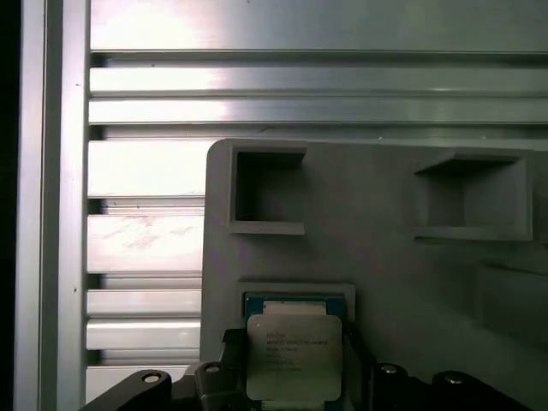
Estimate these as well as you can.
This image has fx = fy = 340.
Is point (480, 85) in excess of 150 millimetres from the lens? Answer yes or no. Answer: yes
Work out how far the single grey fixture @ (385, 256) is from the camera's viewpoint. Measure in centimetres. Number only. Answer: 17.5
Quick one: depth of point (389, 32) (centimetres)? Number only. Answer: 18.7
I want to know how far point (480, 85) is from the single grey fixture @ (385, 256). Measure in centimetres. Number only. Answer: 11.0
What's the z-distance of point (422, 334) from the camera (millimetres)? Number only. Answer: 174
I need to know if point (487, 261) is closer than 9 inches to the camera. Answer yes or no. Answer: yes
